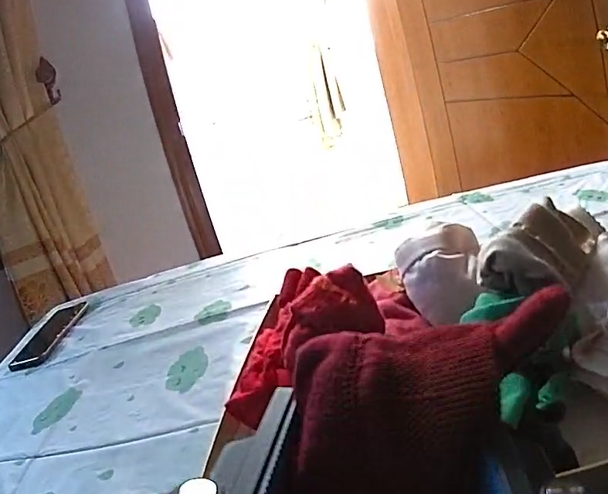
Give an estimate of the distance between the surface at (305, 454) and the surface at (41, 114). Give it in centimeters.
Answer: 116.1cm.
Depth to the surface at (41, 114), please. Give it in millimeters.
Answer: 985mm.
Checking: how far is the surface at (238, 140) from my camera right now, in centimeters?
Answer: 273.3cm.
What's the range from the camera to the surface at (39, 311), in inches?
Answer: 38.6in.
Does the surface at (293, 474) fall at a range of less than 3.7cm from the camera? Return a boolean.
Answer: False
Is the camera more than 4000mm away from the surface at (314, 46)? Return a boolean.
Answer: False
